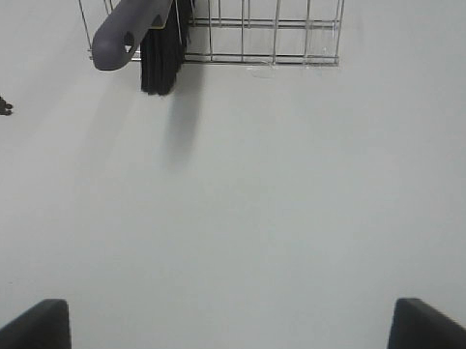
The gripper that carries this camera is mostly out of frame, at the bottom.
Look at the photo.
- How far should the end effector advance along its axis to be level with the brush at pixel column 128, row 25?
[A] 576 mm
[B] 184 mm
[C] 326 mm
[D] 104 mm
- C
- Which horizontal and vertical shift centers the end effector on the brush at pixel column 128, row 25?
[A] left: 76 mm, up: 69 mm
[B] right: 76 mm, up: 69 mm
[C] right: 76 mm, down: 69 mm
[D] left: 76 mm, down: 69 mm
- A
